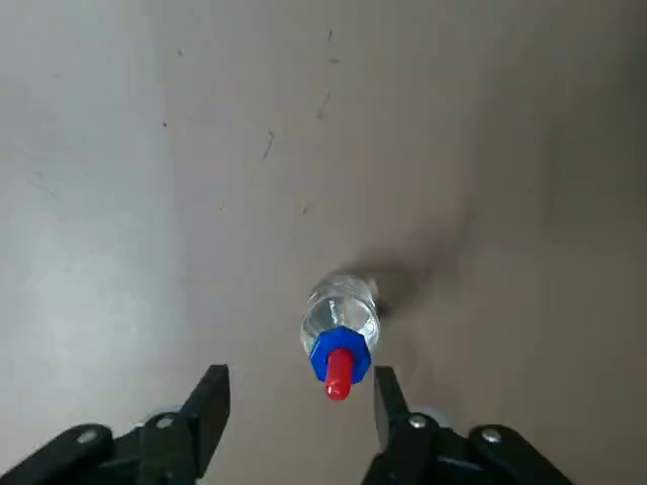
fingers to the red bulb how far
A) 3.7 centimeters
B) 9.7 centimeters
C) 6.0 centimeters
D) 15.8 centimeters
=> C
